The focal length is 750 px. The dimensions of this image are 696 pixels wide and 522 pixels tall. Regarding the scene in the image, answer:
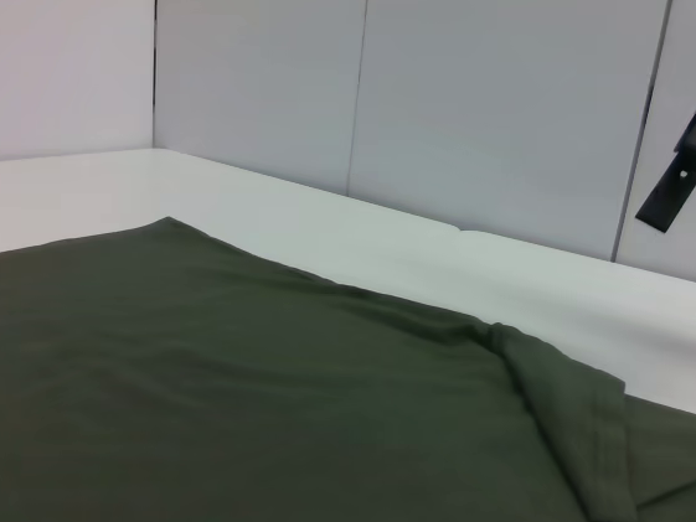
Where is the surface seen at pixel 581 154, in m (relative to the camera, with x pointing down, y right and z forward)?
(-0.123, 0.268, 0.882)

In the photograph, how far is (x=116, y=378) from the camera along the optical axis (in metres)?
0.488

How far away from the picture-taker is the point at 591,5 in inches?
33.13

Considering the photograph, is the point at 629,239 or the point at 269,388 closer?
the point at 269,388

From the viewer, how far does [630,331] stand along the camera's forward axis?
672mm

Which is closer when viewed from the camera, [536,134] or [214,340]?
[214,340]

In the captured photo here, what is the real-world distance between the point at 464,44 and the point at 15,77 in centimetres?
59.3

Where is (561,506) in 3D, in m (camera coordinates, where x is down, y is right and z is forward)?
(0.131, 0.113, 0.409)

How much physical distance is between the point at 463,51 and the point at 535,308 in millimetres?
378

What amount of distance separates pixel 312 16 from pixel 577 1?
0.358 m

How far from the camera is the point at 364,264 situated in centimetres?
77.8

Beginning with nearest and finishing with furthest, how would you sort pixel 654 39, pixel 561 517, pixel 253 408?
pixel 561 517
pixel 253 408
pixel 654 39

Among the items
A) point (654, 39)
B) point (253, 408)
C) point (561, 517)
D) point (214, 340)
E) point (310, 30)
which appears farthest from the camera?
point (310, 30)

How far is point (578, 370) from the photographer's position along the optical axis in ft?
1.870

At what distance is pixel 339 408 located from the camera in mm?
482

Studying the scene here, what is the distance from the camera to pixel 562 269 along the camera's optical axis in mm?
833

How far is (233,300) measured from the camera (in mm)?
638

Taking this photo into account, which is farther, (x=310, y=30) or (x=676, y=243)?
(x=310, y=30)

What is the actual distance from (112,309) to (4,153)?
54.5cm

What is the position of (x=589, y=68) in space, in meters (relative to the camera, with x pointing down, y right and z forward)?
(-0.215, 0.270, 0.857)

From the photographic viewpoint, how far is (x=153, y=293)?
63.7 centimetres

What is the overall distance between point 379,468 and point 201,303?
0.260 meters

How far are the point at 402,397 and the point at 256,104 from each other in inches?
28.06
